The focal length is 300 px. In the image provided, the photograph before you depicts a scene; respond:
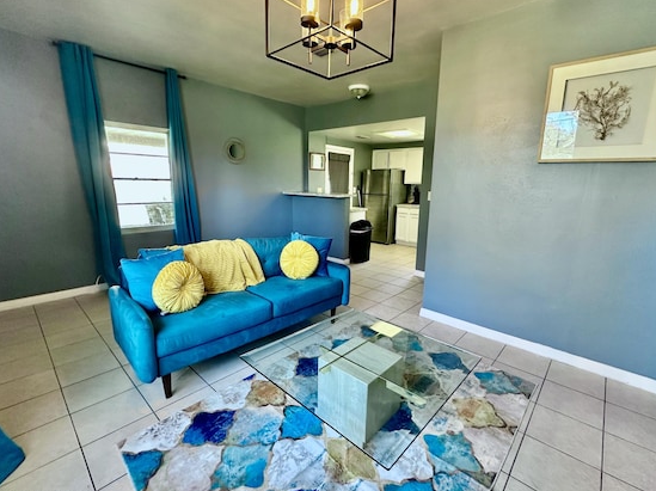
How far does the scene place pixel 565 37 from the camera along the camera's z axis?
6.55 ft

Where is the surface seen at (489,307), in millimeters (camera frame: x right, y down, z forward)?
(1454, 555, 2618)

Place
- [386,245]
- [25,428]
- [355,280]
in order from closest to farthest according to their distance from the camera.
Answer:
[25,428]
[355,280]
[386,245]

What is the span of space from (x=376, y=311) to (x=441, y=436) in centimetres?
162

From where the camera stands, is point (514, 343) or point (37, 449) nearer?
point (37, 449)

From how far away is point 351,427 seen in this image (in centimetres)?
142

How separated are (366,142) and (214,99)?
3636 millimetres

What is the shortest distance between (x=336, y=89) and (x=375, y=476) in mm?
4389

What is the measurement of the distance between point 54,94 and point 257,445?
12.9 feet

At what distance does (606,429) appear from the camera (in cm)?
165

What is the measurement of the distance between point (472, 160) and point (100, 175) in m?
3.88

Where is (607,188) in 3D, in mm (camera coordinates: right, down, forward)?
(1945, -399, 1973)

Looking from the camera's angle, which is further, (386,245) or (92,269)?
(386,245)

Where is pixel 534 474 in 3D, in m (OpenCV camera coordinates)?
(0.99, 1.09, 1.39)

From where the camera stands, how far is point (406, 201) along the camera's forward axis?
685cm

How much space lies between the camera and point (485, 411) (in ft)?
5.80

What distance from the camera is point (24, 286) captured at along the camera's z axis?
130 inches

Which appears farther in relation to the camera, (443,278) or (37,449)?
(443,278)

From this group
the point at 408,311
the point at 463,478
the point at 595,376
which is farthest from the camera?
the point at 408,311

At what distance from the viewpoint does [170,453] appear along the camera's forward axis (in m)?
1.54

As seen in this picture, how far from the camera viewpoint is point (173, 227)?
4175mm

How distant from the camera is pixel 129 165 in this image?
3836 millimetres

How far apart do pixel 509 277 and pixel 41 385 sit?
138 inches
